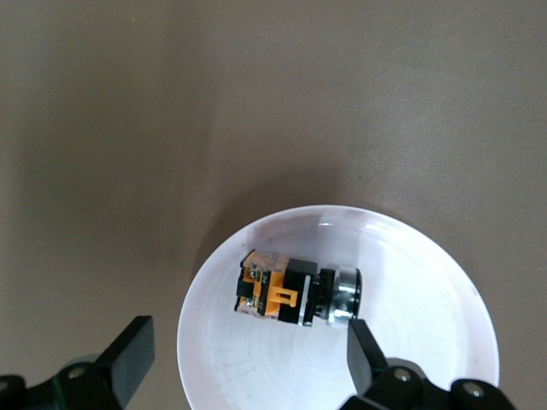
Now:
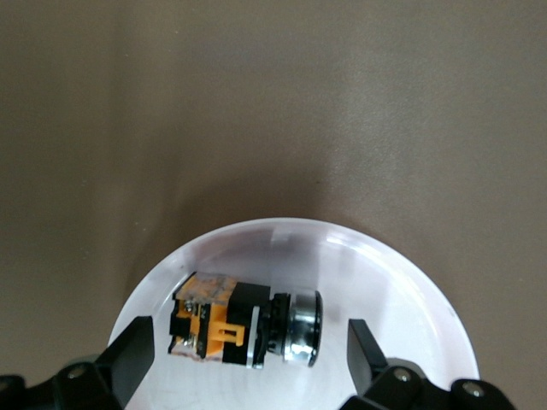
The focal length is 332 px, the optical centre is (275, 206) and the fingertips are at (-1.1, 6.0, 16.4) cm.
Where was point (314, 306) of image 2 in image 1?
[355, 280]
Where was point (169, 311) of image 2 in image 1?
[236, 276]
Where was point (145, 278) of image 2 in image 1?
[214, 253]
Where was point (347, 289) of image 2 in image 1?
[383, 268]
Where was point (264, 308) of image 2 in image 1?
[314, 277]
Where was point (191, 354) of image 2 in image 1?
[252, 312]
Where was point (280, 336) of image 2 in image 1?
[326, 301]
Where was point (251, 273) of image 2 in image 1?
[301, 252]
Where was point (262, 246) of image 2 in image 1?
[311, 229]
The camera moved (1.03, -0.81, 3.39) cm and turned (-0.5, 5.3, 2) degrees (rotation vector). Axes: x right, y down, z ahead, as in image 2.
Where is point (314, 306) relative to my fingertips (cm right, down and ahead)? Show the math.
Same point in image 1: (355, 280)
Lens distortion: small
Corrected for the turn = (355, 280) rotated by (0.5, -5.3, -2) degrees = (325, 273)
Disparity in y = 273 - 306 = -33 px
Pixels from centre = 273 - 206 = 67 px
Depth = (focal length * move down - pixels from centre * move ahead) / disparity = (332 * (-0.81) - 67 * 3.39) / (-33) = (-268.92 - 227.13) / (-33) = -496.05 / (-33) = 15.0 cm
Right of the camera = (x - centre x) * depth / focal length = (314 - 275) * 15.0 / 332 = 1.8 cm
Down from the camera = (y - centre y) * depth / focal length = (306 - 206) * 15.0 / 332 = 4.5 cm
From the fingertips = (right, down, depth) - fingertips = (1.8, 4.5, 15.0) - (-1.1, 6.0, 16.4) = (2.9, -1.5, -1.4) cm
Would closing now pinch that exact spot? maybe
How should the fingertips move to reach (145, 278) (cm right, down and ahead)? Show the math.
Same point in image 1: (214, 253)
Lens distortion: small
Corrected for the turn = (214, 253) rotated by (0.5, -5.3, -2) degrees = (183, 254)
Disparity in x = 183 - 145 = 38 px
Pixels from centre = 183 - 275 = -92 px
Depth = (focal length * move right - pixels from centre * move ahead) / disparity = (332 * 1.03 - (-92) * 3.39) / 38 = (341.96 - (-311.88)) / 38 = 653.84 / 38 = 17.2 cm
Right of the camera = (x - centre x) * depth / focal length = (145 - 275) * 17.2 / 332 = -6.7 cm
Down from the camera = (y - centre y) * depth / focal length = (278 - 206) * 17.2 / 332 = 3.7 cm
From the fingertips = (right, down, depth) - fingertips = (-6.7, 3.7, 17.2) - (-1.1, 6.0, 16.4) = (-5.6, -2.3, 0.8) cm
Would closing now pinch that exact spot? no
